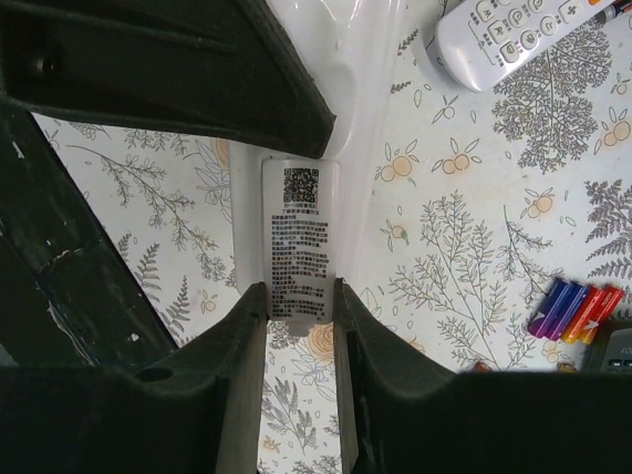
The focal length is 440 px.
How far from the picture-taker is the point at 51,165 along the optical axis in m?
0.278

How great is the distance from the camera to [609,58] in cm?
25.0

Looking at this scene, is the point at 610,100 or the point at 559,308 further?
the point at 559,308

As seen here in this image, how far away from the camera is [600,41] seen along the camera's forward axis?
0.248 metres

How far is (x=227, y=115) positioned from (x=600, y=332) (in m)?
0.291

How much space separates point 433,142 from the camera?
26.7 centimetres

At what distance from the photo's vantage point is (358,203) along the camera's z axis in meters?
0.143

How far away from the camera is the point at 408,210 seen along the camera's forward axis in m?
0.281

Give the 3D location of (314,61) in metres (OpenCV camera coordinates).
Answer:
(0.000, -0.045, 0.112)

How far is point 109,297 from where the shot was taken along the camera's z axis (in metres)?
0.308

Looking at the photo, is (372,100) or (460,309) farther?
(460,309)

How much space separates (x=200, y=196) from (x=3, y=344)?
19.7 centimetres

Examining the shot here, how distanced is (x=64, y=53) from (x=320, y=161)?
0.071 m

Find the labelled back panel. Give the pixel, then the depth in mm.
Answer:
(299,238), 139 mm

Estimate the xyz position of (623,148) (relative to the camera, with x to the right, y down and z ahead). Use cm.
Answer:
(18.7, -5.4, 26.6)

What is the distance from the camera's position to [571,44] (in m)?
0.248

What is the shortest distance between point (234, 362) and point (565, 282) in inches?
10.72
